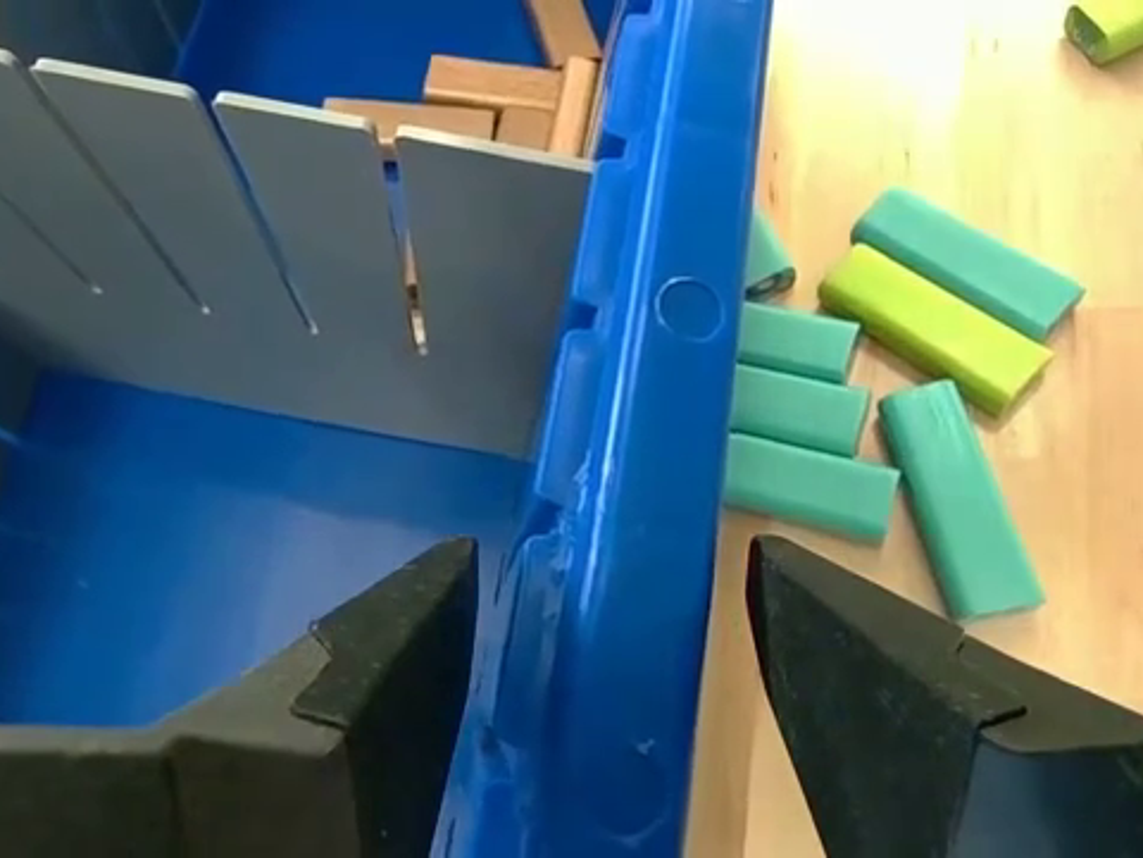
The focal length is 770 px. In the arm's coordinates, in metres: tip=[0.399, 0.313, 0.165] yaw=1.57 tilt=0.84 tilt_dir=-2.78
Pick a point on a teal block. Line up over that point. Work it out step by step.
Teal block: pixel (982, 563)
Spot straight below the gripper: (623, 570)
Error right in the picture ~ 0.065 m
Error up in the picture ~ 0.032 m
Picture right, in the arm's axes = (cos(yaw), sin(yaw)) = (cos(1.57), sin(1.57)) = (0.001, 1.000)
Picture up, in the arm's axes = (-sin(yaw), cos(yaw)) = (-1.000, 0.001)
Move = error right * picture right + error up * picture up = 0.065 * (0.001, 1.000) + 0.032 * (-1.000, 0.001) = (-0.032, 0.065) m
New position = tip + move = (0.399, 0.313) + (-0.032, 0.065) = (0.367, 0.378) m
Length of the move = sqrt((-0.032)**2 + 0.065**2) = 0.072 m
Lined up to begin with (within 0.02 m)? 0.072 >= 0.02, so no
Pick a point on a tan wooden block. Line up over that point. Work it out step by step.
Tan wooden block: pixel (467, 82)
Spot straight below the gripper: (623, 570)
Error right in the picture ~ -0.085 m
Error up in the picture ~ 0.232 m
Picture right, in the arm's axes = (cos(yaw), sin(yaw)) = (cos(1.57), sin(1.57)) = (0.001, 1.000)
Picture up, in the arm's axes = (-sin(yaw), cos(yaw)) = (-1.000, 0.001)
Move = error right * picture right + error up * picture up = -0.085 * (0.001, 1.000) + 0.232 * (-1.000, 0.001) = (-0.232, -0.085) m
New position = tip + move = (0.399, 0.313) + (-0.232, -0.085) = (0.167, 0.228) m
Length of the move = sqrt((-0.232)**2 + (-0.085)**2) = 0.247 m
Lined up to begin with (within 0.02 m)? 0.247 >= 0.02, so no
